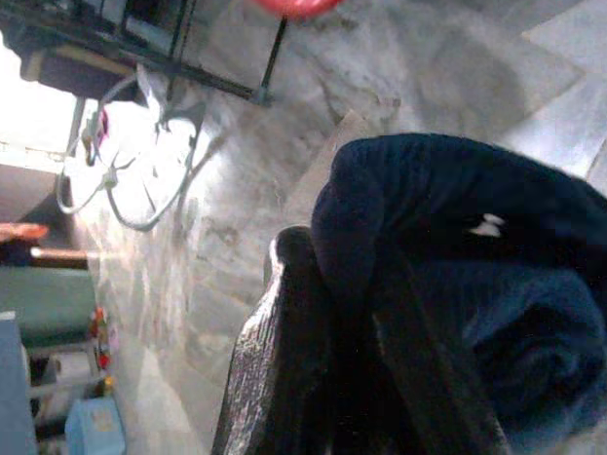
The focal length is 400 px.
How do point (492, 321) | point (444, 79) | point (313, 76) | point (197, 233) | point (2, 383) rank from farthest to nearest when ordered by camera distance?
point (197, 233)
point (313, 76)
point (444, 79)
point (2, 383)
point (492, 321)

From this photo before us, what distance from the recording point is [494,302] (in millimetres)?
88

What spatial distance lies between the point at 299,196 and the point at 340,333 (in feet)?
3.261

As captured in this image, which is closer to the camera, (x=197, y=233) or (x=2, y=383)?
(x=2, y=383)

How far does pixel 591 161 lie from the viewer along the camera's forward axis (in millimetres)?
603

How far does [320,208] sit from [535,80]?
767mm

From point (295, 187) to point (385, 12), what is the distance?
0.476 m

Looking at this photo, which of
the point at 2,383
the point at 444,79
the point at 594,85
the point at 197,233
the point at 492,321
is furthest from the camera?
the point at 197,233

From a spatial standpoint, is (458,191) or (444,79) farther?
(444,79)

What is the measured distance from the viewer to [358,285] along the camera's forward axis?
0.064 metres

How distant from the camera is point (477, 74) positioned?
0.744 metres

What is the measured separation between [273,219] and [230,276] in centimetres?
25.9

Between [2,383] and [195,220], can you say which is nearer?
[2,383]

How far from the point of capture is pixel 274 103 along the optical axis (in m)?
1.176

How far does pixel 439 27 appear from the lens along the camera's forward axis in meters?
0.809

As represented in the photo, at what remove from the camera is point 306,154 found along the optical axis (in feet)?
3.448

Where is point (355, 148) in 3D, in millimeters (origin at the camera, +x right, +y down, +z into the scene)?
(11, -17, 83)

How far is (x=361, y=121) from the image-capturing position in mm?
924

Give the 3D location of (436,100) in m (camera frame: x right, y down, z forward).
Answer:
(0.273, -0.260, 0.797)

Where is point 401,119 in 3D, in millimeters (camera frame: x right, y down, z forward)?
(214, -236, 850)

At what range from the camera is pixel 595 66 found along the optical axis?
24.13 inches

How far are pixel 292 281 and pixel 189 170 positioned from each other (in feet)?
5.020

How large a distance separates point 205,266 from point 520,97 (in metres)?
1.058
